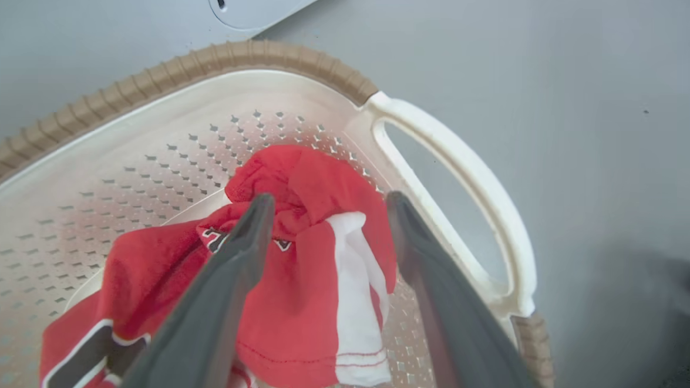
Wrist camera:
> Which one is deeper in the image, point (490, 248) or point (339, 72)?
point (490, 248)
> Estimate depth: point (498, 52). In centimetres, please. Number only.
32.7
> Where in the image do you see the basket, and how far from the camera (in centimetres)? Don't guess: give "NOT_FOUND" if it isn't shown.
(197, 63), 12.6 centimeters
